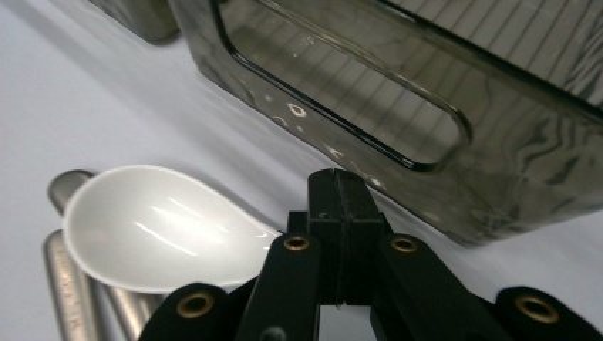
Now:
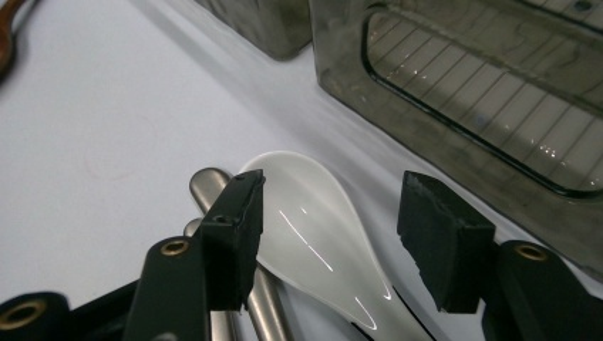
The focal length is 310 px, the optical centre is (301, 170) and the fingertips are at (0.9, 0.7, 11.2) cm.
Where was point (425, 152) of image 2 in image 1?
[309, 137]
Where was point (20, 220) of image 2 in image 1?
out of view
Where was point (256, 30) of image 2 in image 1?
[123, 11]
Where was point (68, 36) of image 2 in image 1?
out of view
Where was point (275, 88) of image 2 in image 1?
[151, 76]
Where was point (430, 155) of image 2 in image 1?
[312, 139]
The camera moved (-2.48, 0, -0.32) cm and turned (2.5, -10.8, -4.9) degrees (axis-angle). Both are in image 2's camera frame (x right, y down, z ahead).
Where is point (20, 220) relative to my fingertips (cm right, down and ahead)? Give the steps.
In image 1: out of view, so can't triangulate
Estimated depth ~ 14.8 cm
Right of the camera = (x - centre x) * depth / focal length = (20 - 301) * 14.8 / 310 = -13.4 cm
Down from the camera = (y - centre y) * depth / focal length = (220 - 170) * 14.8 / 310 = 2.4 cm
From the fingertips = (right, down, depth) - fingertips = (-13.4, 2.4, 14.8) - (0.9, 0.7, 11.2) = (-14.3, 1.7, 3.6) cm
Between the fingers? no
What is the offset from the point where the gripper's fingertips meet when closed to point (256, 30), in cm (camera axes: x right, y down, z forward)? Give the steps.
In image 1: (123, 11)
Lens distortion: small
With the camera's turn undone = (123, 11) rotated by (-2.5, 10.8, 4.9) degrees = (208, 29)
Parallax in x = 208 - 256 = -48 px
Pixels from centre = 208 - 301 = -93 px
Depth = (focal length * move right - pixels from centre * move ahead) / parallax = (310 * (-2.48) - (-93) * (-0.32)) / (-48) = (-768.8 - 29.76) / (-48) = -798.56 / (-48) = 16.6 cm
Right of the camera = (x - centre x) * depth / focal length = (256 - 301) * 16.6 / 310 = -2.4 cm
Down from the camera = (y - centre y) * depth / focal length = (30 - 170) * 16.6 / 310 = -7.5 cm
From the fingertips = (right, down, depth) - fingertips = (-2.4, -7.5, 16.6) - (0.9, 0.7, 11.2) = (-3.3, -8.2, 5.4) cm
Between the fingers? no
